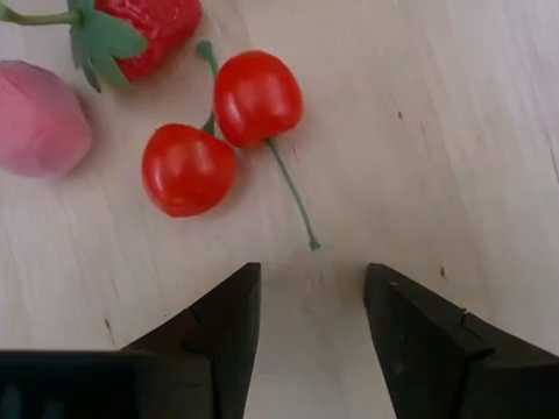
1. Reading the photo as a north-up map, which of the green stem at [316, 244] or the small round red toy fruit at [259, 105] would you reach first when walking in from its northern edge? Answer in JSON.
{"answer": "the small round red toy fruit"}
2. If the strawberry at [127, 33] should be pushed toward the green stem at [316, 244], do the fingers go on its right or left side in the camera image? Answer in JSON.
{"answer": "left"}
3. If the camera photo were rotated 180 degrees, which side of the green stem at [316, 244] would the strawberry at [127, 33] appear on: left or right? Answer in JSON.
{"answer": "right"}
